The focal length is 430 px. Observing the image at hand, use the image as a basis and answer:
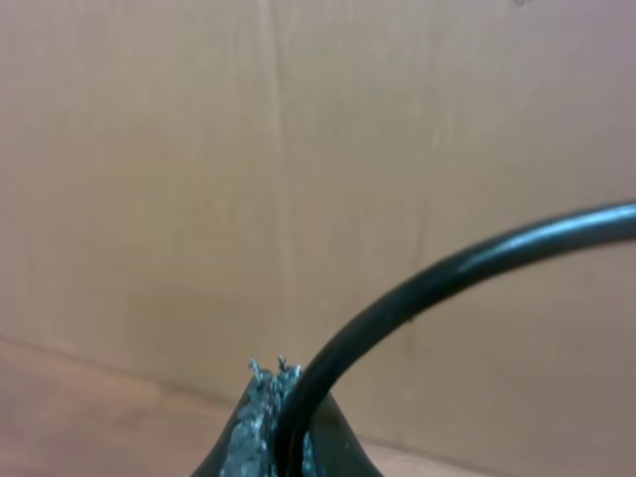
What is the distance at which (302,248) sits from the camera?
0.46 meters

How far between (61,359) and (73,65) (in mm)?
530

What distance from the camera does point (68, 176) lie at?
1.722 feet

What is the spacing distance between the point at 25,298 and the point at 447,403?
699 mm

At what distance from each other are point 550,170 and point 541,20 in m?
0.11

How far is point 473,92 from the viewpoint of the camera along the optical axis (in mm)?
327

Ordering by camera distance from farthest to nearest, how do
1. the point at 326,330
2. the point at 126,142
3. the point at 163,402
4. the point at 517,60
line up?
the point at 163,402
the point at 326,330
the point at 126,142
the point at 517,60

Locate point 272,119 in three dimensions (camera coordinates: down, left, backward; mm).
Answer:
(-109, 43, -393)

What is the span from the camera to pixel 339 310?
49.4 cm

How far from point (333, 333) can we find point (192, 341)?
0.23 metres

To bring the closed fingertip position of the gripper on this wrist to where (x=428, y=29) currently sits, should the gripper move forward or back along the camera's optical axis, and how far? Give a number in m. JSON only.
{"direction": "forward", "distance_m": 0.219}

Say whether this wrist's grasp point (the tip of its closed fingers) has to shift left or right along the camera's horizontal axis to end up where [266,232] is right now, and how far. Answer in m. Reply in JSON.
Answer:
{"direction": "left", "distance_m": 0.052}

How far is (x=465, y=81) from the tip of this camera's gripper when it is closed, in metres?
0.30

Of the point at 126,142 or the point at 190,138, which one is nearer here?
the point at 190,138

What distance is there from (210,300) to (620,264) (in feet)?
1.45

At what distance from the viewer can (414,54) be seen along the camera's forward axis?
1.069 ft

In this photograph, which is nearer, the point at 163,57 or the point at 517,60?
the point at 517,60

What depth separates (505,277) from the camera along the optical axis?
403 mm

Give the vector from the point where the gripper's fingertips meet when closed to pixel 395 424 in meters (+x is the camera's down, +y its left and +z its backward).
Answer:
(0.208, -0.104, -0.470)

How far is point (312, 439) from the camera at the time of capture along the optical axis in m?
0.07

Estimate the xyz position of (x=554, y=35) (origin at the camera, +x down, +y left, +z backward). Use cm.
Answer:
(-13.6, -15.8, -29.2)

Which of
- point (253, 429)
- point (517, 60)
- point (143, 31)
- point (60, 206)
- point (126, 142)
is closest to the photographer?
point (253, 429)

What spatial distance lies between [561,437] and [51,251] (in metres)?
0.71

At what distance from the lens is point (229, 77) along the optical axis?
0.38 m

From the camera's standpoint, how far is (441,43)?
316 millimetres

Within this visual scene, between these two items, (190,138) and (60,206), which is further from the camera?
(60,206)

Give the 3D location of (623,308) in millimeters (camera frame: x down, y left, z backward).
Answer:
(60, -263, -380)
